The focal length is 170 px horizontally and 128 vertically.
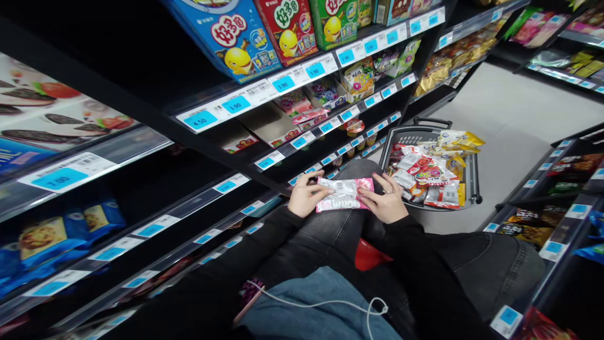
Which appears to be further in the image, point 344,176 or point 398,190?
point 344,176

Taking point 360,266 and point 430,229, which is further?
point 430,229

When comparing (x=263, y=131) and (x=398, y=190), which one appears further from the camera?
(x=263, y=131)

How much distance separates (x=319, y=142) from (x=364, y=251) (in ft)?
1.89

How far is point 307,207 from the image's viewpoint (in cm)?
34.1

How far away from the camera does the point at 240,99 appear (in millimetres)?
340

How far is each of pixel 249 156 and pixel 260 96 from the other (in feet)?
0.93

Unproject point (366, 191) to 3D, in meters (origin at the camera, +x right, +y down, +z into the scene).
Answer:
(0.141, 0.062, 0.351)

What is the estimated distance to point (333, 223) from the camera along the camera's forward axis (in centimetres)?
35.4

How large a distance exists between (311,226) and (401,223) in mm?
190

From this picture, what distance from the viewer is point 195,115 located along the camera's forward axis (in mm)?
335

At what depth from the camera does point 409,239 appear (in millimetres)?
277

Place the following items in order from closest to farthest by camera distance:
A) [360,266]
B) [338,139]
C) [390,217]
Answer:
[390,217], [360,266], [338,139]

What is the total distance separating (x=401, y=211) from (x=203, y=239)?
28.53 inches

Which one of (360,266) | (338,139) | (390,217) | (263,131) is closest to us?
(390,217)

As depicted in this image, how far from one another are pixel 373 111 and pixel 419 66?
275mm

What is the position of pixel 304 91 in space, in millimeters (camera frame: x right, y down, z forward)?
(12, -304, 514)

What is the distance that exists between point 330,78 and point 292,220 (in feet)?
1.76

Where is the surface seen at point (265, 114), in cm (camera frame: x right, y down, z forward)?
(-11.4, -24.3, 61.6)

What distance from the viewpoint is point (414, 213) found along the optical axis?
81.0 cm

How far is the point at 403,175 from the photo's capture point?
55.7 cm

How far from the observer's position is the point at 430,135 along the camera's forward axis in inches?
27.18

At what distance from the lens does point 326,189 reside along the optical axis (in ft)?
1.17
